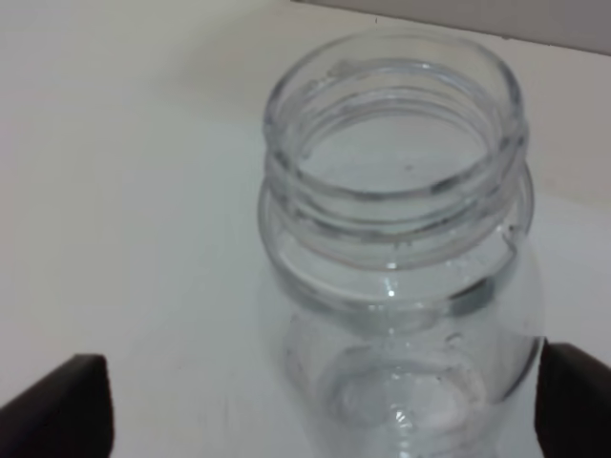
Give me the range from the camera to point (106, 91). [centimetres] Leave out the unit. 36
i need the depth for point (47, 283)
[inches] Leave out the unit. 11
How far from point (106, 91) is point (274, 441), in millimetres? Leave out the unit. 236
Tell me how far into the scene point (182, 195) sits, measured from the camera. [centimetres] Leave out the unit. 31
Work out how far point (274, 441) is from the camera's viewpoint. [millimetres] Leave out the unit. 237
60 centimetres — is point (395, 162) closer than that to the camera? Yes
